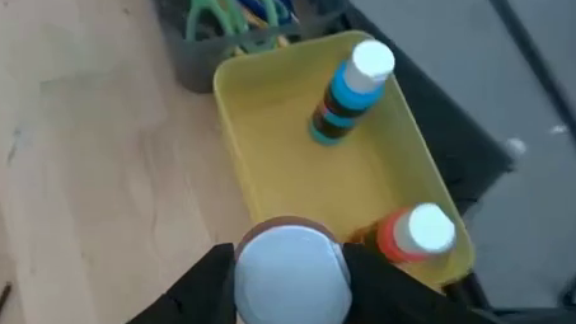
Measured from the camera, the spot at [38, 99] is 0.324 m away.
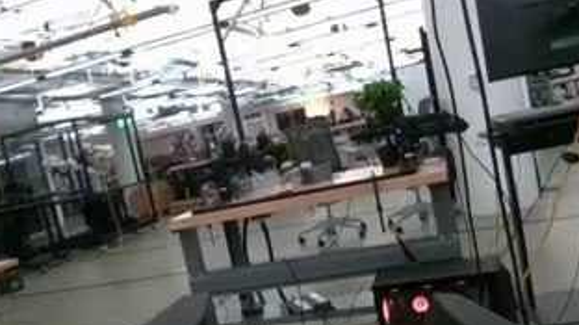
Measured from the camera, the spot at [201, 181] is 2.732 m away.
